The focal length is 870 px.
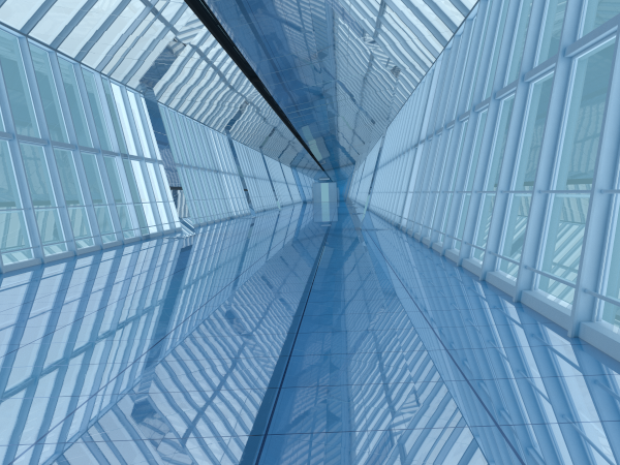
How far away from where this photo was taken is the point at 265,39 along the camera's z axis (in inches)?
608

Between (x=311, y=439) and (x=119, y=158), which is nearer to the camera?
(x=311, y=439)

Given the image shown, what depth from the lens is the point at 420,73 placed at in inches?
975

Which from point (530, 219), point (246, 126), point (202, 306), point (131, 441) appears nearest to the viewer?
point (131, 441)

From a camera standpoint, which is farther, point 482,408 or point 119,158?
point 119,158

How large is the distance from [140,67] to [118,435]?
17.9 meters

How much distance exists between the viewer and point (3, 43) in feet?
116

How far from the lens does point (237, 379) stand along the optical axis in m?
5.56

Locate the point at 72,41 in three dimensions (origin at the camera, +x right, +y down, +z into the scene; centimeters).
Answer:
(-500, -384, 1829)

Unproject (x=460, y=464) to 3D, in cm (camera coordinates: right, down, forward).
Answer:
(57, 82, 377)

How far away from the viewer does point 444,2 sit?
15825mm

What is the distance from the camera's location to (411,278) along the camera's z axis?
1104cm

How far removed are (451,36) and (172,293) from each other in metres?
12.2

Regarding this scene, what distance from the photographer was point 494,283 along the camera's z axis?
9.86 metres

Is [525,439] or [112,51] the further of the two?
[112,51]

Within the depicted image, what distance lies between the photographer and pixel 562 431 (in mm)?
4153

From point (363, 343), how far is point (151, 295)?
439cm

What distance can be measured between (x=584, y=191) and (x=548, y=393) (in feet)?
8.00

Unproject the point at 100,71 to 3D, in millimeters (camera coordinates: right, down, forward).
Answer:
(-5773, -4238, 24164)

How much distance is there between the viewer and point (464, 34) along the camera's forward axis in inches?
719

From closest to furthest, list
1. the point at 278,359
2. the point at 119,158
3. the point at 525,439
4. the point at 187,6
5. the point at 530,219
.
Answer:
the point at 525,439 → the point at 278,359 → the point at 530,219 → the point at 187,6 → the point at 119,158

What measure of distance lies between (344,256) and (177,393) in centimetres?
995

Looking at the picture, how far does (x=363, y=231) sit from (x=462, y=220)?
10.2 feet
